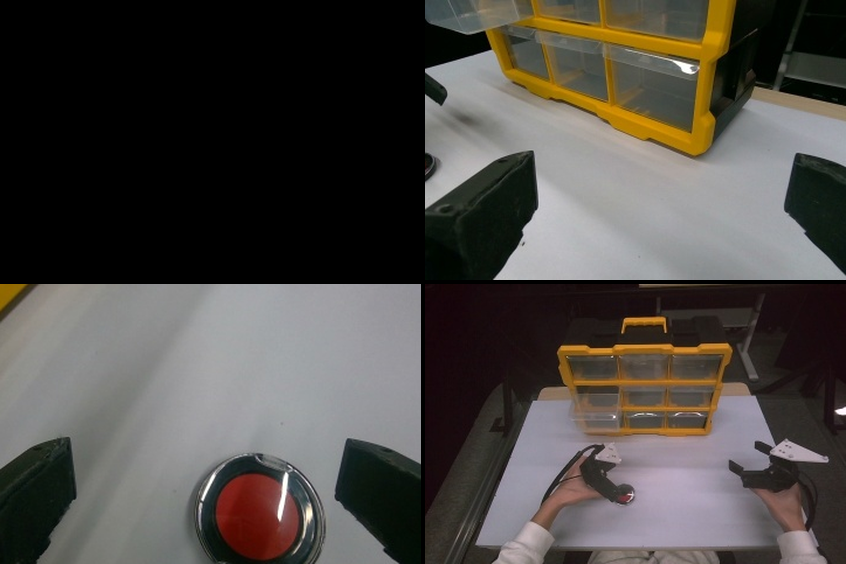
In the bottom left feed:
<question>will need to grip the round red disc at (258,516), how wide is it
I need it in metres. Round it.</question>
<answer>0.04 m</answer>
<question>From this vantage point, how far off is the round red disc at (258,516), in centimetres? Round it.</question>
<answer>13 cm</answer>
